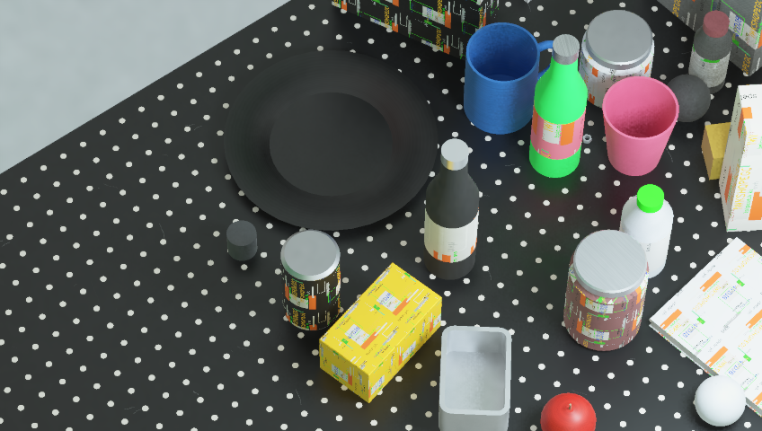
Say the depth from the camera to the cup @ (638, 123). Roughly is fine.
Approx. 3.5 m.

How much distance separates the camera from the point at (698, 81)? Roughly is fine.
Approx. 3.5 m.

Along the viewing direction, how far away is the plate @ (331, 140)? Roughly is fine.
Approx. 3.5 m.

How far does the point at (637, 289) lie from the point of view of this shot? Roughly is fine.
Approx. 3.2 m.

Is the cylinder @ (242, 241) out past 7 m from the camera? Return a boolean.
False

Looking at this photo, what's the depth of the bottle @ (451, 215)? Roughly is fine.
Approx. 3.3 m.

